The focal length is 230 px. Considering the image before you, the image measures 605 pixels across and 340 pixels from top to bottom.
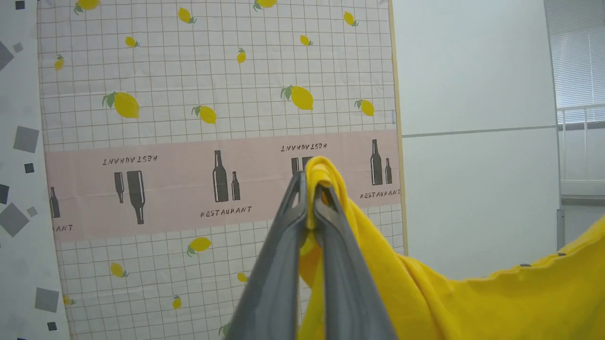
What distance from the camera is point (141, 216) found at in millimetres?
792

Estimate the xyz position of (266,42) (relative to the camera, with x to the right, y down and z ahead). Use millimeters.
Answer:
(-129, -428, 821)

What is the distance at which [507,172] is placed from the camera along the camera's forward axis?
1175 mm

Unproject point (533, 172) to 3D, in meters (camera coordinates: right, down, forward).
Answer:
(1.246, 0.060, 1.197)

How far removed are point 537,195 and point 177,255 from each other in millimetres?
1776

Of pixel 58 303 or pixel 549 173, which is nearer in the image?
pixel 58 303

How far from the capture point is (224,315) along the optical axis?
2.718 feet

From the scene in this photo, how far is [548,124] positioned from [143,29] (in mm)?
1935

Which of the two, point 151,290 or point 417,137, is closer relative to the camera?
point 151,290

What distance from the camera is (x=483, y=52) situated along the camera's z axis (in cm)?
92.9

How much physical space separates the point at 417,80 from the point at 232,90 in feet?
2.800

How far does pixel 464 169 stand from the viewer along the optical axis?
1141mm

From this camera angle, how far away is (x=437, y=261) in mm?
1118

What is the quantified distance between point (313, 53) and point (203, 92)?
0.421m

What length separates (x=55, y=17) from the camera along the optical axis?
27.97 inches

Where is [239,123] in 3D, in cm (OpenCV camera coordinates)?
(-22.5, -13.6, 82.1)

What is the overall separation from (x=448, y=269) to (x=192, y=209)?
4.015 ft

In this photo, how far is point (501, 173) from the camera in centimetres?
117.1

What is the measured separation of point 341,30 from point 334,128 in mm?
373

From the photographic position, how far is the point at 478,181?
1.154 m
